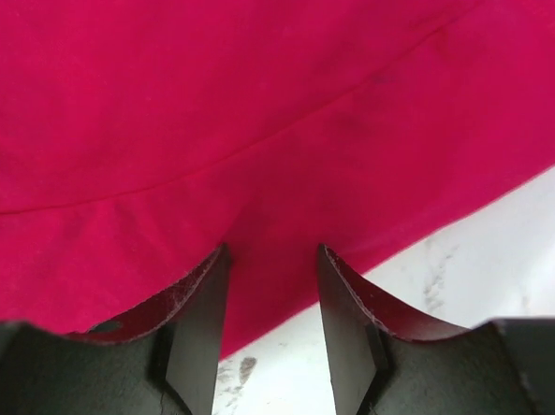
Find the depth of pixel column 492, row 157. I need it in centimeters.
The depth is 15.6cm.
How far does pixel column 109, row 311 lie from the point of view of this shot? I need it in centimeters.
That's 14.6cm.
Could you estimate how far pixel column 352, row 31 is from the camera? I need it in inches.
5.3in or so.
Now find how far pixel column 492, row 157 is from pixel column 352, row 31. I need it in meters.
My estimate is 0.081m.
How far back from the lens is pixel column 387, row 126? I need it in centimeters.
It's 14.8cm away.
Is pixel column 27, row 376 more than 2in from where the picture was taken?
no
